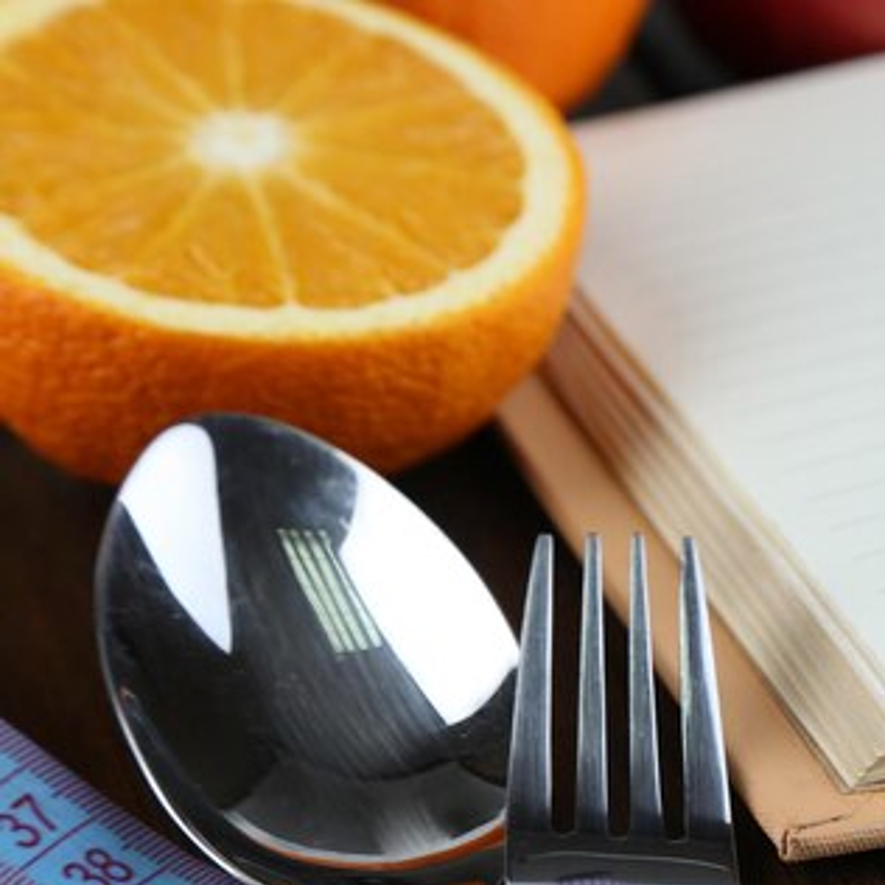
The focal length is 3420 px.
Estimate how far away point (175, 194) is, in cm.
41.5
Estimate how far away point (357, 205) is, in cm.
42.2
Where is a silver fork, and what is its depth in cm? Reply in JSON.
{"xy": [701, 765], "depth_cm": 36.6}
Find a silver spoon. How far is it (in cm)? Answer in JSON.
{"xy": [312, 679], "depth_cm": 37.8}
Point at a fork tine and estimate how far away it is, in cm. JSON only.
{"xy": [642, 712], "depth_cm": 37.2}
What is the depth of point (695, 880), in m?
0.359
